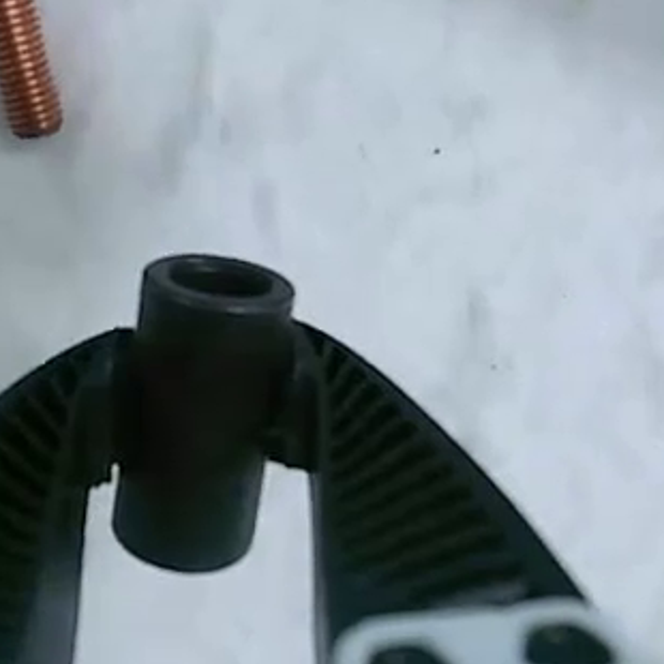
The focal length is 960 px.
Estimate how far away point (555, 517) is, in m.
0.177
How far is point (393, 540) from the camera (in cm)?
9.2
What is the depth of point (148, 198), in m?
0.175
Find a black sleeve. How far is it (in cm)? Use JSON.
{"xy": [200, 453], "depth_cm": 11.8}
